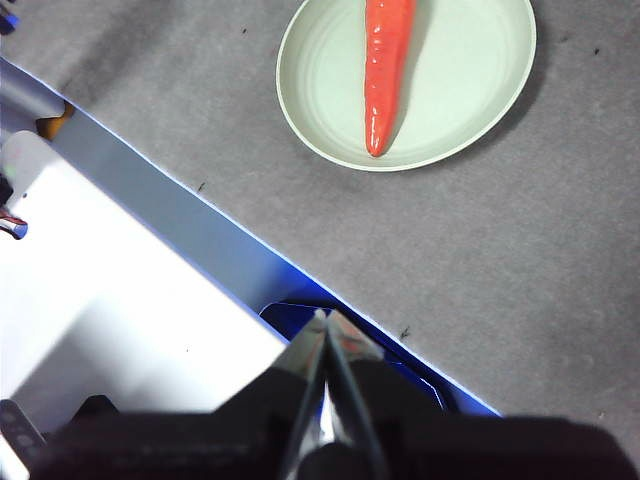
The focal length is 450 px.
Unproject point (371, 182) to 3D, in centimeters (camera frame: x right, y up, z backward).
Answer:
(3.4, 4.5, -35.7)

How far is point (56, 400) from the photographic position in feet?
1.293

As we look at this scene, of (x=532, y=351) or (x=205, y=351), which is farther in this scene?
(x=205, y=351)

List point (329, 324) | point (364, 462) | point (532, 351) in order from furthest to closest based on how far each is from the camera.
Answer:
point (532, 351), point (329, 324), point (364, 462)

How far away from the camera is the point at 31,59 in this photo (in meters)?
0.512

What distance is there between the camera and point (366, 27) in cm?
35.5

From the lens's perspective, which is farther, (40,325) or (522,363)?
(40,325)

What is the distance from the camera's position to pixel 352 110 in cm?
37.3

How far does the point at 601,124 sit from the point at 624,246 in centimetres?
8.7

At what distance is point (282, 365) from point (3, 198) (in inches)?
19.45

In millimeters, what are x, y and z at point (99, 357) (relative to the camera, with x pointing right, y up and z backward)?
(-197, -103, -391)

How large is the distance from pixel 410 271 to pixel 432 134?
0.107 metres

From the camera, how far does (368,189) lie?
1.170 feet

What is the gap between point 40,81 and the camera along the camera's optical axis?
498 millimetres

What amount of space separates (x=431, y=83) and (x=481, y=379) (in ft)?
0.738

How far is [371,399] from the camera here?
84 mm

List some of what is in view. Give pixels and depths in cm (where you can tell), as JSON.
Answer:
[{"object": "blue edge strip", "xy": [201, 235]}, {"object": "white panel", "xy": [111, 311], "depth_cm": 39.8}]

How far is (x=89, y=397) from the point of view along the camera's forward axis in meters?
0.387
